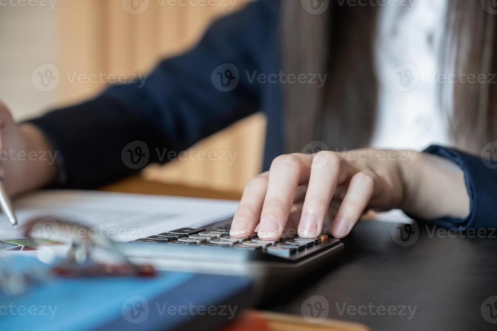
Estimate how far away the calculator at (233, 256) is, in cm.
62.5
